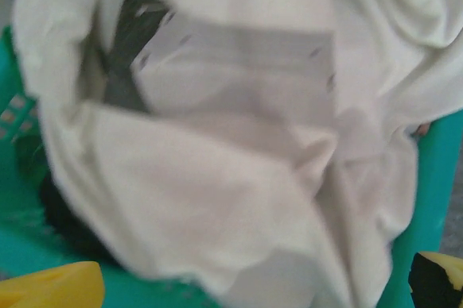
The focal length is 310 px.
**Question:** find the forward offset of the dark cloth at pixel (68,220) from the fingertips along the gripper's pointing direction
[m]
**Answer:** About 0.06 m along the axis.

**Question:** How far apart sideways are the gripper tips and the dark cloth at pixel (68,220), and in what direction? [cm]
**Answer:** About 10 cm left, I think.

